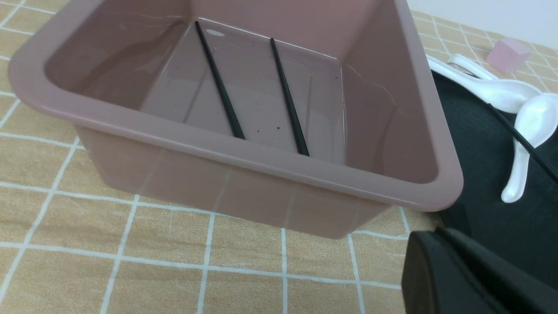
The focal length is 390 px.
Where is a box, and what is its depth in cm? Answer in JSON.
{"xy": [244, 156], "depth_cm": 17.5}
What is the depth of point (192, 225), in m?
0.245
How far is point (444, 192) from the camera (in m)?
0.194
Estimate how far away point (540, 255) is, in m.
0.310
